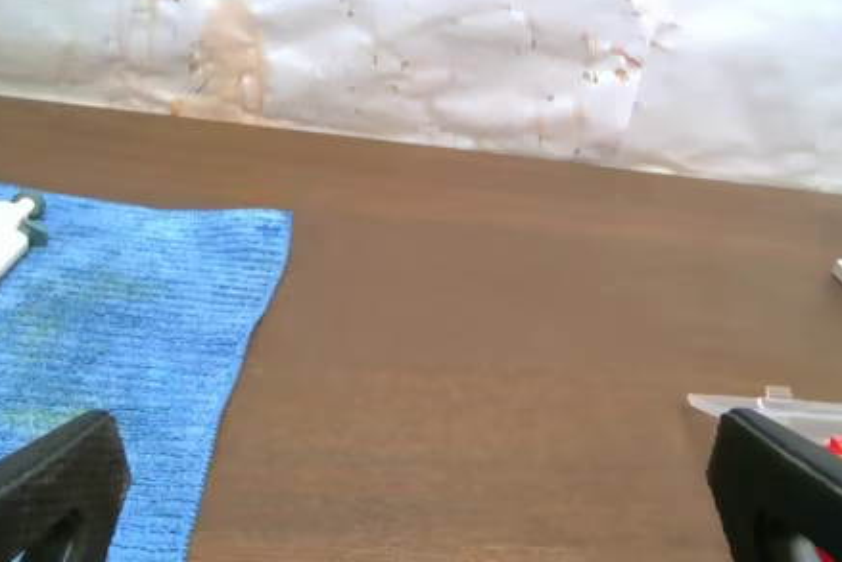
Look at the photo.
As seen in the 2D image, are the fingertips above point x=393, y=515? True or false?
True
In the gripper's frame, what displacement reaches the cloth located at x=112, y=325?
Left 0.173 metres, down 0.130 metres and forward 0.197 metres
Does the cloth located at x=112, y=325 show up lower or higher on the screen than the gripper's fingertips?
Higher
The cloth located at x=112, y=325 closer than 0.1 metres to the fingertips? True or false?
False
